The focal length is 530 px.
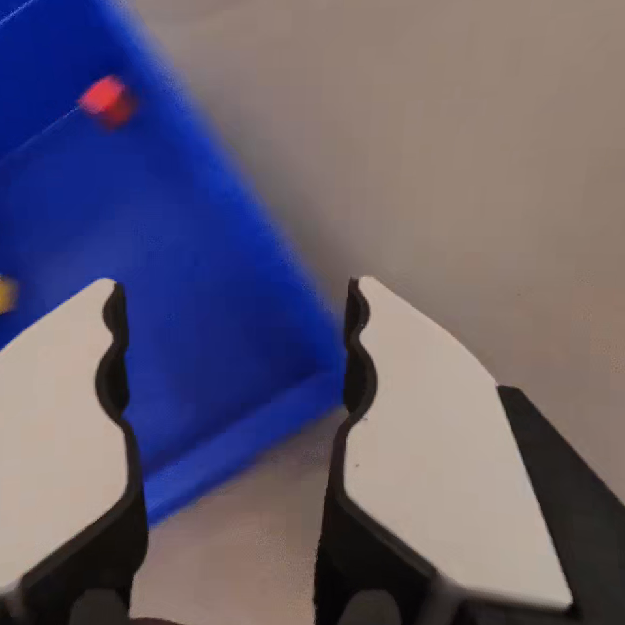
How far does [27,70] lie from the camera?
322 millimetres

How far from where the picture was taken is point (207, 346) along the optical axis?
30.2cm

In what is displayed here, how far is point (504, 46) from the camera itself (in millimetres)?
331

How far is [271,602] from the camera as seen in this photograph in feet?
0.864

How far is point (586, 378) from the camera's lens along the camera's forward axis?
27.5 cm

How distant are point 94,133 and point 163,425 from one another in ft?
0.696

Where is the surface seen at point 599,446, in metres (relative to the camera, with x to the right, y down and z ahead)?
(0.130, 0.064, 0.266)

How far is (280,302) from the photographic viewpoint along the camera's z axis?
0.993ft

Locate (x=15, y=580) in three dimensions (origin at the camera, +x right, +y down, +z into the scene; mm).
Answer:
(-35, 32, 57)

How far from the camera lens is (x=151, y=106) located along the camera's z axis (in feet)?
1.158

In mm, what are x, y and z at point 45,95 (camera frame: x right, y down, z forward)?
(-186, -149, 341)

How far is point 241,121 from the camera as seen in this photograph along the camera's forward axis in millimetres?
343

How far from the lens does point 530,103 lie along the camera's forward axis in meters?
0.319
